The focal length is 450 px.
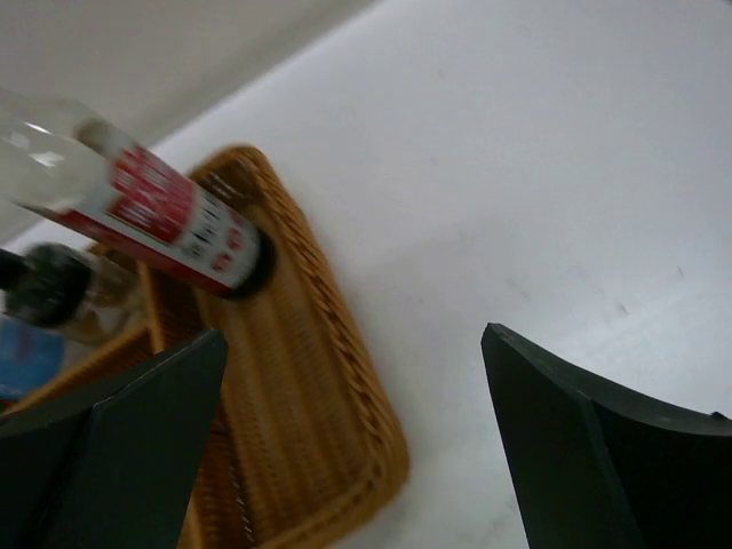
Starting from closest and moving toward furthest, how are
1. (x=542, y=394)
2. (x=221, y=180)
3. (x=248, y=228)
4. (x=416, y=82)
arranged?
(x=542, y=394) < (x=248, y=228) < (x=221, y=180) < (x=416, y=82)

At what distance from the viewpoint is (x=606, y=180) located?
30.2cm

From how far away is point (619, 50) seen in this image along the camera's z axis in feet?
1.115

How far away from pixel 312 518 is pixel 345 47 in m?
0.427

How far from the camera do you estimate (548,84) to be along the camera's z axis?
1.151 feet

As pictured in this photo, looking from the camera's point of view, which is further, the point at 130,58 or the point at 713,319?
the point at 130,58

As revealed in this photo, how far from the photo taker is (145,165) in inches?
10.10

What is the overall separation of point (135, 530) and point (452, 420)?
0.213 meters

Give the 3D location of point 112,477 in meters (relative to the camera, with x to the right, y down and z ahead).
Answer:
(-0.048, 0.037, 0.084)

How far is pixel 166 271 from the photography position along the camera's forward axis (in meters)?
0.299

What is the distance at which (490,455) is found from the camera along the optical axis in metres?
0.260

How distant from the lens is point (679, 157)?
0.952 ft

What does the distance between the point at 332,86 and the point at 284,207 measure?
19.1cm

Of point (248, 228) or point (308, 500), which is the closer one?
point (308, 500)

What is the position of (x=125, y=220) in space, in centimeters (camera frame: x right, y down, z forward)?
(-13.7, -3.3, 25.2)

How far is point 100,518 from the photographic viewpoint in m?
0.080

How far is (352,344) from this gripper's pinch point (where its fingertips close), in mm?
103

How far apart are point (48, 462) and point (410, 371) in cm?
24.5

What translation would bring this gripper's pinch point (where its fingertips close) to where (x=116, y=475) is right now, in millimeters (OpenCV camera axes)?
(-43, 18, -64)

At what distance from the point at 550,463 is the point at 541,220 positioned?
9.45 inches

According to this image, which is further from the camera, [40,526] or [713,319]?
[713,319]

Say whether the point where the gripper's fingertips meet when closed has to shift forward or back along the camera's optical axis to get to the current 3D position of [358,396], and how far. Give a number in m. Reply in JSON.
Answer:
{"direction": "forward", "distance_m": 0.088}

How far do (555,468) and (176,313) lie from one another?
0.310 metres

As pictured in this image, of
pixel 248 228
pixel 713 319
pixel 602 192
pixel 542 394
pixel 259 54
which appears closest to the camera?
pixel 542 394

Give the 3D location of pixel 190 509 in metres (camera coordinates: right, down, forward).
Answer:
(-0.098, 0.128, 0.246)

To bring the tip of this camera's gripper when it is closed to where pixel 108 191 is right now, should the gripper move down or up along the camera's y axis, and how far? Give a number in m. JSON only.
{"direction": "up", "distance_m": 0.066}

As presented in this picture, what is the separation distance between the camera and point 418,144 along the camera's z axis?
1.222ft
